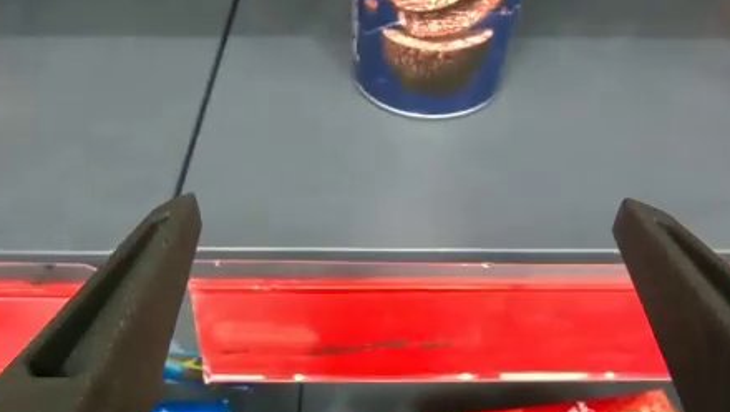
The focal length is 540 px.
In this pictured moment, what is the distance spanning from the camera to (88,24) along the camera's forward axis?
27.4cm

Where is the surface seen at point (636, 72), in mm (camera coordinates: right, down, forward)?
(124, -61, 246)

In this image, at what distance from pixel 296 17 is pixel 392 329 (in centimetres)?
17.1

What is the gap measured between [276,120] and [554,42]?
0.455ft

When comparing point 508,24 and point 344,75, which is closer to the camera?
point 508,24

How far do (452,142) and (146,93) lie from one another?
0.14 metres

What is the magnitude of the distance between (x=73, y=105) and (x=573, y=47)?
228 mm

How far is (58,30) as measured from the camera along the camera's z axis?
10.68 inches

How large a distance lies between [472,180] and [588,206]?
1.70 inches

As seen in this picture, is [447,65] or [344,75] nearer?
[447,65]

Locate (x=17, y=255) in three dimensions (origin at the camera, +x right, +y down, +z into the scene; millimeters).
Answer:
(-120, 17, 187)

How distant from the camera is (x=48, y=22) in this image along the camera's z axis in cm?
27.5

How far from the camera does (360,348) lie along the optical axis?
7.40 inches

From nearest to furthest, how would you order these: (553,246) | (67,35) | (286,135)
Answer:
(553,246), (286,135), (67,35)

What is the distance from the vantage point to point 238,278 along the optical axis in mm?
181

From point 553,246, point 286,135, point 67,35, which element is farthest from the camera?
point 67,35

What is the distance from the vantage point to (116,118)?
231mm

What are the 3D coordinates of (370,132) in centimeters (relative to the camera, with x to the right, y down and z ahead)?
(0.3, -3.0, 22.4)

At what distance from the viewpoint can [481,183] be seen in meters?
0.20

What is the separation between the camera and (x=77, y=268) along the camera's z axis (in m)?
0.18

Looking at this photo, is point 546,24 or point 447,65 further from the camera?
point 546,24

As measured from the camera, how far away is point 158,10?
0.923ft

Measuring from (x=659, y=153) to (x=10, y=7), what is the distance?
0.32 m
